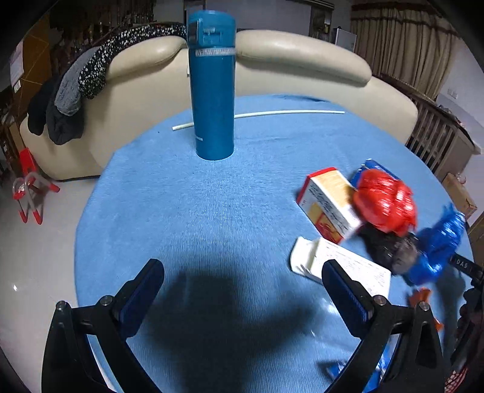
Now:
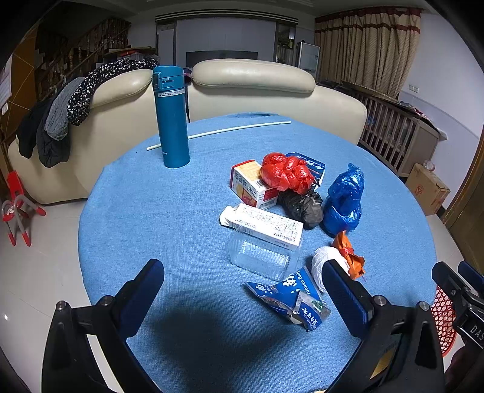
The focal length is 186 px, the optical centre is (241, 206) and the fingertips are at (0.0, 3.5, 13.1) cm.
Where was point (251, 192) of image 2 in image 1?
[338, 224]
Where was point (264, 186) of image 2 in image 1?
[360, 219]
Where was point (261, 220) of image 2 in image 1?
[350, 269]
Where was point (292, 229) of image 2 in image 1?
[381, 282]
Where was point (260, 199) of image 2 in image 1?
[349, 236]
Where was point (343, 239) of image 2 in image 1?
[427, 296]
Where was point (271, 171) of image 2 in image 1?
[378, 202]
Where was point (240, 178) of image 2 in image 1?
[321, 197]
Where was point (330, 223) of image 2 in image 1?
[415, 272]
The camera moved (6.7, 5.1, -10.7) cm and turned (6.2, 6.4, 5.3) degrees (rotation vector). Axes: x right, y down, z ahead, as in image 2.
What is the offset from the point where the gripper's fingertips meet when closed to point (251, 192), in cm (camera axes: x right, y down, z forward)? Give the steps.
Same point in image 1: (338, 224)
Lens distortion: too large to triangulate
Estimated depth ~ 28.7 cm
Right of the camera ~ 1.6 cm
Down from the camera ~ -2.3 cm
Offset = (right, down, depth) - fingertips = (1.6, -2.3, 28.7) - (0.0, 3.5, 13.1) = (1.6, -5.8, 15.6) cm
Would the fingertips close on that exact spot? no
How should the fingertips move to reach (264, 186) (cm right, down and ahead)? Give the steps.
Same point in image 1: (360, 219)
Lens distortion: too large to triangulate
Estimated depth ~ 27.8 cm
Right of the camera ~ 3.6 cm
Down from the camera ~ -3.1 cm
Offset = (right, down, depth) - fingertips = (3.6, -3.1, 27.8) - (0.0, 3.5, 13.1) = (3.6, -6.6, 14.7) cm
Would the fingertips close on that exact spot? no
